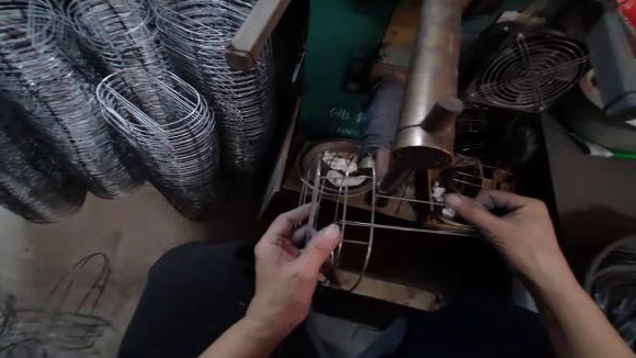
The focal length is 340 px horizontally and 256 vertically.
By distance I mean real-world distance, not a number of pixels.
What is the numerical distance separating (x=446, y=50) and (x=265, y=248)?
0.28 m

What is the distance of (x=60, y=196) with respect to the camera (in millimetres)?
964

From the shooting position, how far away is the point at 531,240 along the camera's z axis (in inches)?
12.94

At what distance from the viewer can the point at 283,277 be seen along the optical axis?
1.034ft

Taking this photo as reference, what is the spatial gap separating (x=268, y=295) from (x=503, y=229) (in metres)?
0.23

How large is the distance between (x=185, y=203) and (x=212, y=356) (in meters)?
0.66

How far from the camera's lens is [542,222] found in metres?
0.34

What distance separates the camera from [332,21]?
20.38 inches

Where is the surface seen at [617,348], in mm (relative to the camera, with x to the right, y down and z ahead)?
(240, 175, 310)

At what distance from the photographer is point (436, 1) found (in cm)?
31.0

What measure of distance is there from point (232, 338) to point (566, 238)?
69.2 centimetres

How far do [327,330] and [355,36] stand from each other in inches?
34.56

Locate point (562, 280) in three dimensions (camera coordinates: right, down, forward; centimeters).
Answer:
(21.2, 11.2, 32.3)

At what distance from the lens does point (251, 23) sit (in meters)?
0.34

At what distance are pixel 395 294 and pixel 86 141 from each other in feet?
2.77

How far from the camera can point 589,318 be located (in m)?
0.32

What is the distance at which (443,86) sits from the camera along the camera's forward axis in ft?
0.81

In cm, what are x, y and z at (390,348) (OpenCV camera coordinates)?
(13.3, 40.2, 70.4)
